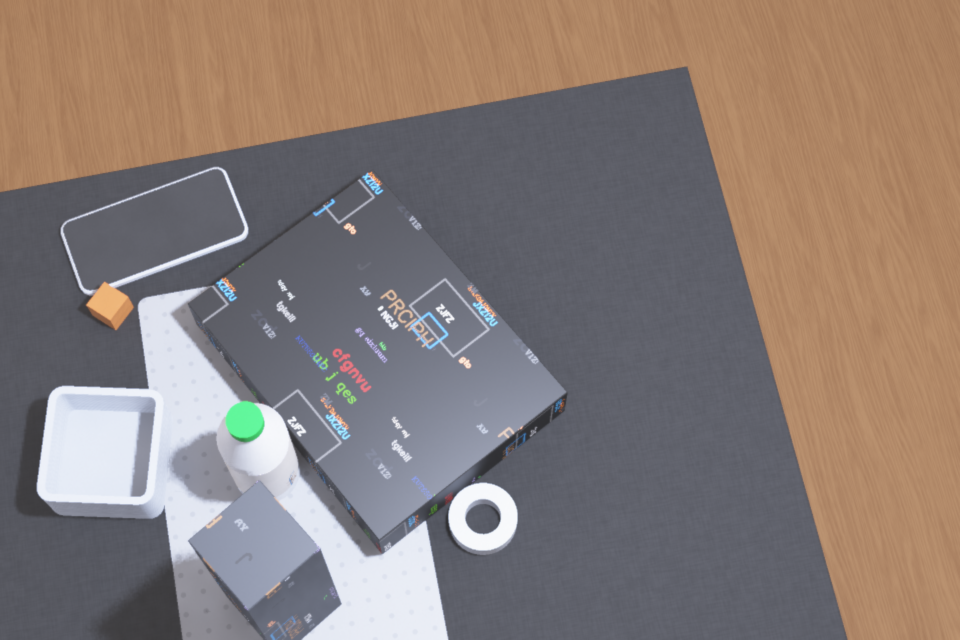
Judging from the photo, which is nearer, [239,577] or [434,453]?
[239,577]

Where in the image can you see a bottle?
(258, 449)

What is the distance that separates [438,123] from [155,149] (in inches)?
43.73

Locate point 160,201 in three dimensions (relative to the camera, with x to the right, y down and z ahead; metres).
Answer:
(-0.296, -0.110, 1.583)

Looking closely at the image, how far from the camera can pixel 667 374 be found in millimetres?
1535

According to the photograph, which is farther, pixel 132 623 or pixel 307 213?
pixel 307 213

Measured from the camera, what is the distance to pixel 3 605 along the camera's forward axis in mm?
1461

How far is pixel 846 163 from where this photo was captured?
262.4 cm

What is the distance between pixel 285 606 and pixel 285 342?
0.865ft

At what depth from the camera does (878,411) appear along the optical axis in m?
2.486

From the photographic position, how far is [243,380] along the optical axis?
4.971ft

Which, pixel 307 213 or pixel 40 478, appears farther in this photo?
pixel 307 213

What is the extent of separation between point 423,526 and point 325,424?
125mm

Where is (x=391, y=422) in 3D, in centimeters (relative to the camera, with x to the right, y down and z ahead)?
(-7.6, 8.8, 145.9)

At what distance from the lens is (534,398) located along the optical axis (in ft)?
4.812

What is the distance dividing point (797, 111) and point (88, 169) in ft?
3.605

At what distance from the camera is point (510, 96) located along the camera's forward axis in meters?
2.662

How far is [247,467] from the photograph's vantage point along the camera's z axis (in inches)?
54.55
